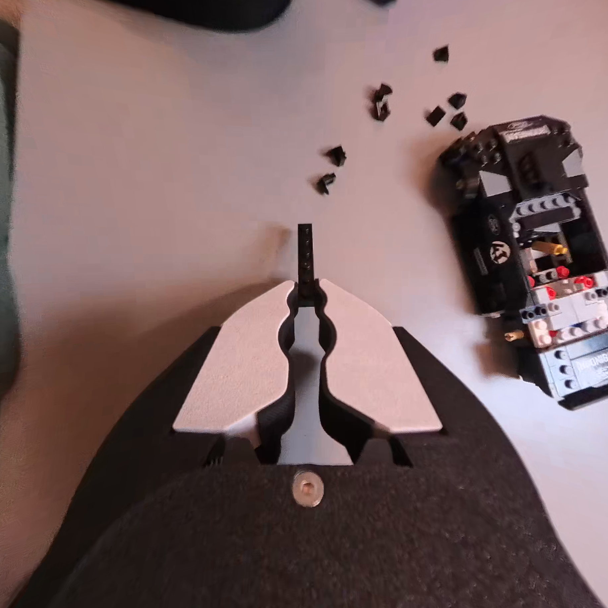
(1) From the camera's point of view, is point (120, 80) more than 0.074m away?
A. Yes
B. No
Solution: A
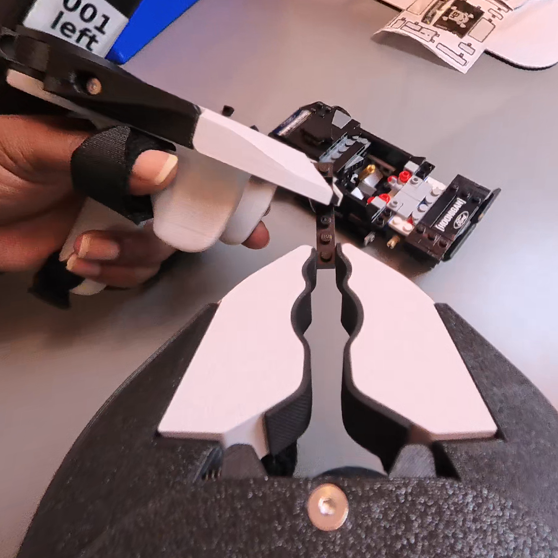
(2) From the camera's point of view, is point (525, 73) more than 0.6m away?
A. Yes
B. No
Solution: B
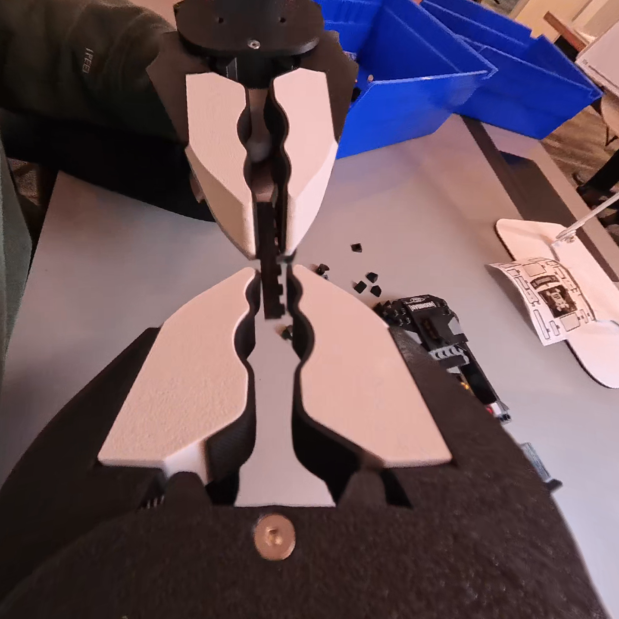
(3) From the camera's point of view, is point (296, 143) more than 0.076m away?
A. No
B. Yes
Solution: B
